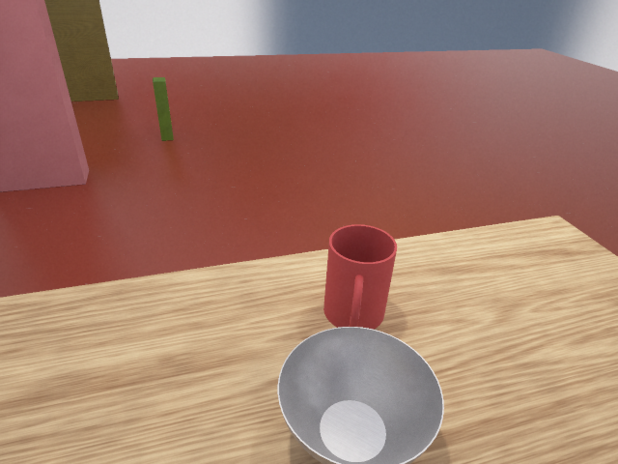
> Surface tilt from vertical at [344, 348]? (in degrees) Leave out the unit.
27
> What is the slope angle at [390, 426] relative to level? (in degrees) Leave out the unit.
45
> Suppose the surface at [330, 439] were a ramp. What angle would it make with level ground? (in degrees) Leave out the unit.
0
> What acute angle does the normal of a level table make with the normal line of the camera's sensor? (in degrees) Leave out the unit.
56
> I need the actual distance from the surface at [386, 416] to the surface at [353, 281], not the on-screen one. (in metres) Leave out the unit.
0.15
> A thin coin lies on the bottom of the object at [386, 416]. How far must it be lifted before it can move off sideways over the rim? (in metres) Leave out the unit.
0.07
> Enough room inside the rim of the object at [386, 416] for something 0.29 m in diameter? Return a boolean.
false
